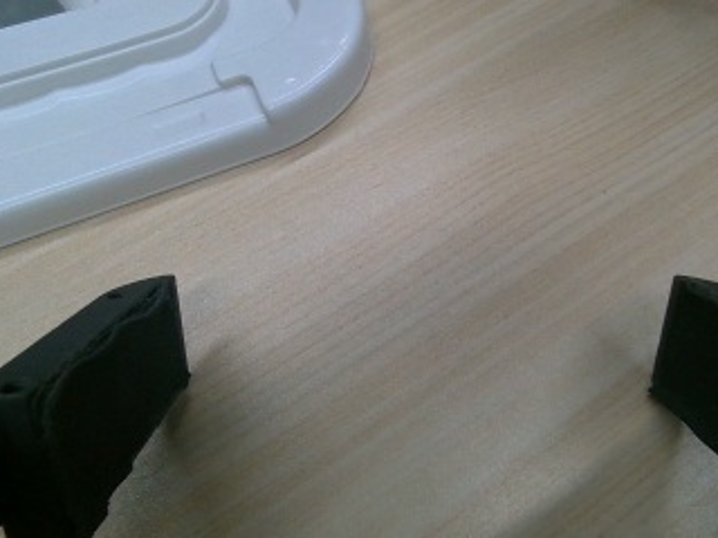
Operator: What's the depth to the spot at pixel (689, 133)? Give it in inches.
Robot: 4.8
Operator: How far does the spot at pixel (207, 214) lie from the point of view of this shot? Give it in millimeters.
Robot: 115
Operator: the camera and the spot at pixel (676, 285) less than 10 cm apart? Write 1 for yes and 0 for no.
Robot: 1
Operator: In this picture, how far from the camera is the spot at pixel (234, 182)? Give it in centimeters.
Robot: 11.9
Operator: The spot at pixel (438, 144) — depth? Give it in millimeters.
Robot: 122
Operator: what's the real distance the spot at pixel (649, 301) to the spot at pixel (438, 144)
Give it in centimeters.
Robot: 6.1
